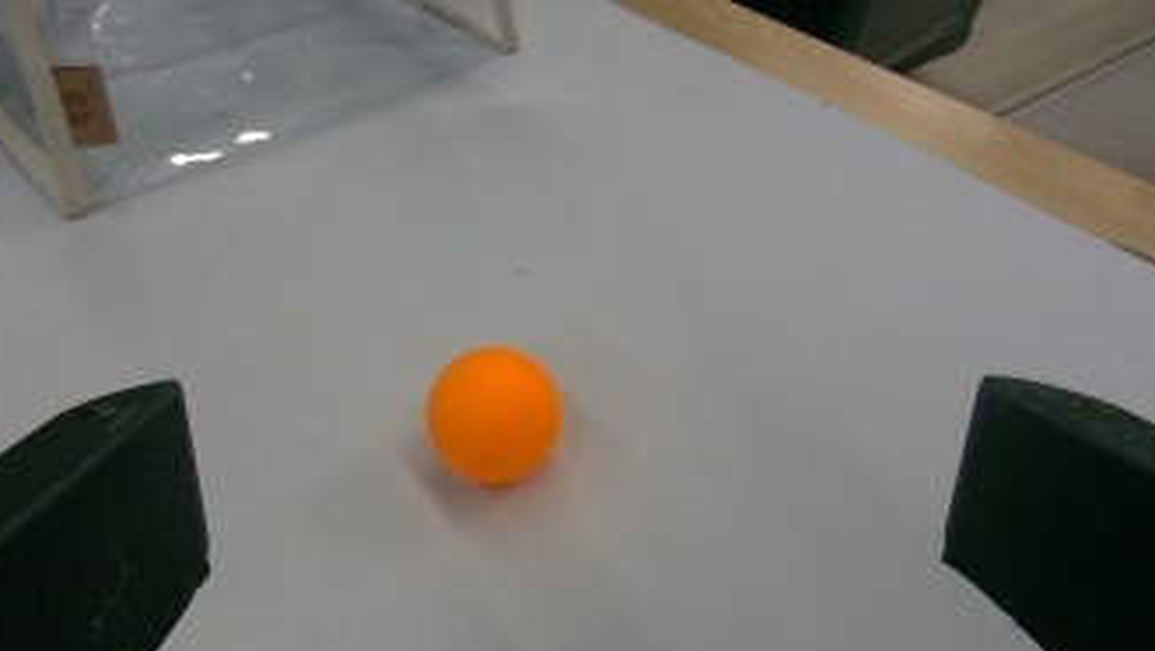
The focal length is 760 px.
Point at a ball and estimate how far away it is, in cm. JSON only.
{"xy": [491, 418], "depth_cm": 21.0}
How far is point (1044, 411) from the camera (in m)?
0.076
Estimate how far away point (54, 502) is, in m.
0.064
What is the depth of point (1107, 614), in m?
0.071
